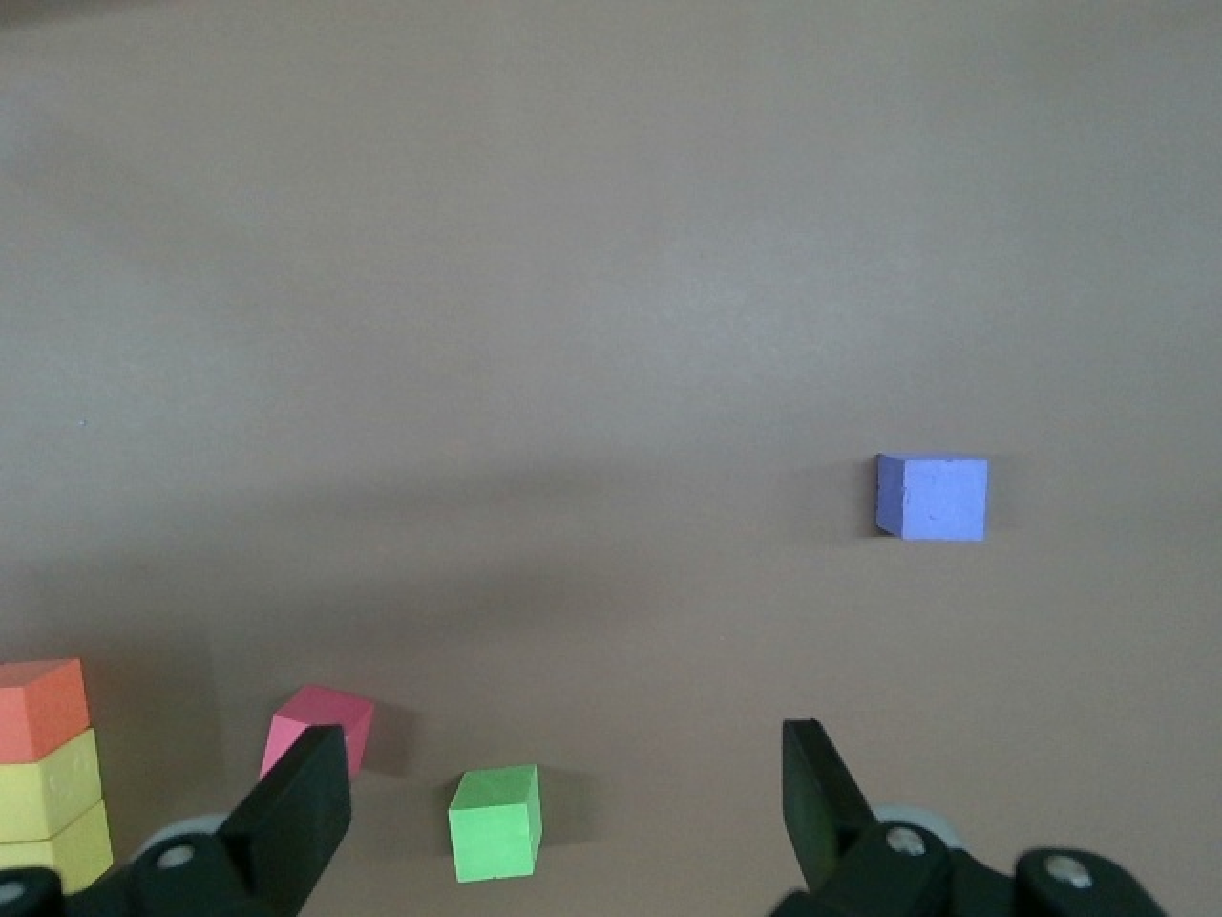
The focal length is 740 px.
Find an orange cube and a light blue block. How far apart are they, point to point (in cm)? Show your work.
Orange cube: at (44, 711), depth ≈ 57.2 cm
Light blue block: at (930, 495), depth ≈ 52.1 cm
Difference across the image ≈ 69.0 cm
Depth difference = 57.2 − 52.1 = 5.1 cm
Total distance = √(difference across the image² + depth difference²) = √(69.0² + 5.1²) = 69.2 cm
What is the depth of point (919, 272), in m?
0.567
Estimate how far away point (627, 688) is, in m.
0.605
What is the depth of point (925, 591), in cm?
59.1
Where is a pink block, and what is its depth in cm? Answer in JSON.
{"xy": [316, 705], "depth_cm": 58.2}
